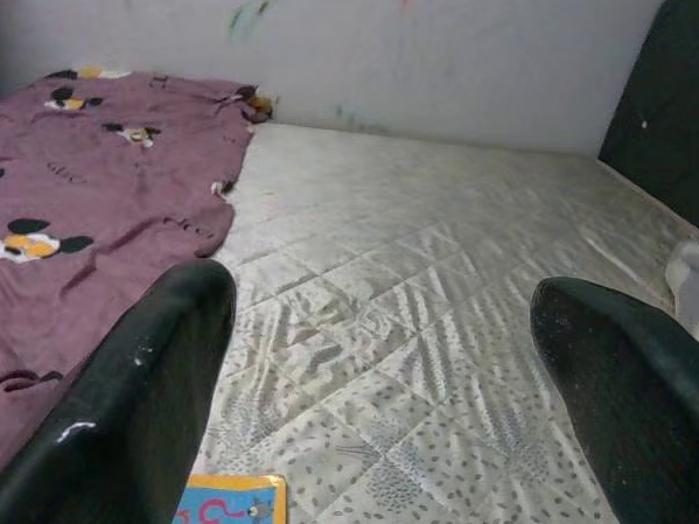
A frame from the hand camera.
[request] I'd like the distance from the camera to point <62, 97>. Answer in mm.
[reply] about 1188mm
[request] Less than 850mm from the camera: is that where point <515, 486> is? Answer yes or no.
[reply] yes
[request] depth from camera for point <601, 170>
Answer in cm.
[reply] about 139.6cm
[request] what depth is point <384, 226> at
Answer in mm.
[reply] about 927mm
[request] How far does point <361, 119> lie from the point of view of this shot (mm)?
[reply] about 1432mm
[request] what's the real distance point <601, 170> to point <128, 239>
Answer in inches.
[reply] about 50.9in
